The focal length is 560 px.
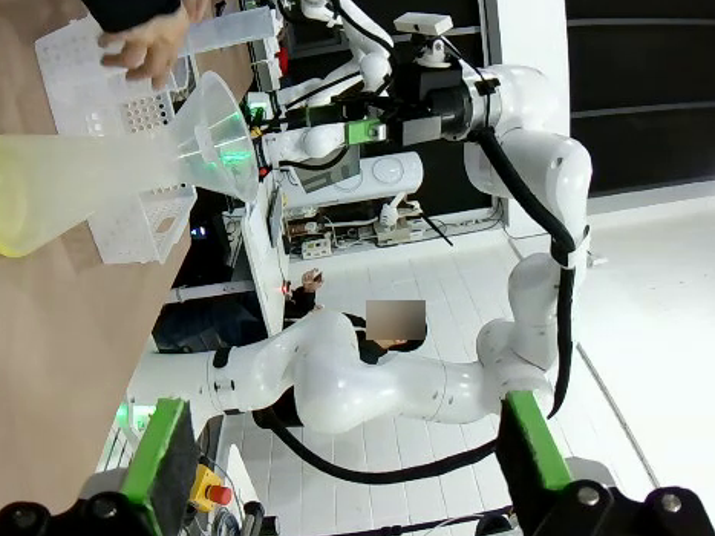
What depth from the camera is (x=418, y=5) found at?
4337 mm

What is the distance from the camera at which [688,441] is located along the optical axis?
2.74 metres

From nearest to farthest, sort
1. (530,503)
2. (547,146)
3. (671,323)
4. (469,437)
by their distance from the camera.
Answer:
(530,503) < (547,146) < (469,437) < (671,323)

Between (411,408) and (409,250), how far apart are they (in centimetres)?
420.0

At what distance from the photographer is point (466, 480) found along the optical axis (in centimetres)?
284.5

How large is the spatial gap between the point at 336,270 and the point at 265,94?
97.44 inches

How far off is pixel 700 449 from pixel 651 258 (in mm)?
2134

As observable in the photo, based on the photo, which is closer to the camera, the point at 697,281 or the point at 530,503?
the point at 530,503

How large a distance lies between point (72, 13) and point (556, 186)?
622 mm

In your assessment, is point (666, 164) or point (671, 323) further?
point (666, 164)

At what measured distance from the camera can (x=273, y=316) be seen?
88.30 inches

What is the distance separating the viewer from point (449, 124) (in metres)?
0.62

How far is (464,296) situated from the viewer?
14.198 ft

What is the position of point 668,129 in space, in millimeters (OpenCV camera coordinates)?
(3190, -1396, 4944)

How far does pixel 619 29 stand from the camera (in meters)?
4.39

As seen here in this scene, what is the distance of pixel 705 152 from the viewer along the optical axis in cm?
511.5

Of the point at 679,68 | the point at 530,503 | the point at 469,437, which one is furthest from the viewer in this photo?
the point at 679,68

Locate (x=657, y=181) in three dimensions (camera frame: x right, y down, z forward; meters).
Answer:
(3.176, -0.895, 5.228)

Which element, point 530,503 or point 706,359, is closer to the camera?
point 530,503

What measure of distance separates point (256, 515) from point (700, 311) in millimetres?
3798

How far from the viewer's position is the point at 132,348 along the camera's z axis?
63.6cm

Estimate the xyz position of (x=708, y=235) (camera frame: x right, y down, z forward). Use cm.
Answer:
(332.7, -29.1, 453.0)

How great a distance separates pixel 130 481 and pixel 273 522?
130.4cm
